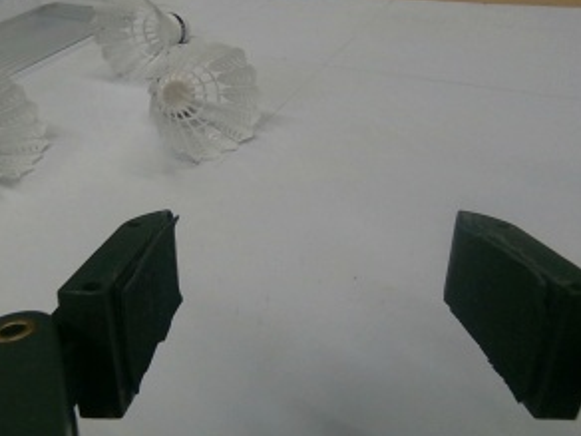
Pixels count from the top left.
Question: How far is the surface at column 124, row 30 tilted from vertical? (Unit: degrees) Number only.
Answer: 8

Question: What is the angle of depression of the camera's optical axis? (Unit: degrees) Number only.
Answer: 43

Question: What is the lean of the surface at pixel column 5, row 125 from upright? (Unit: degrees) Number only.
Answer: 21

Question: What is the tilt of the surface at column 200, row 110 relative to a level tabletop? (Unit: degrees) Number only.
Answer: 74

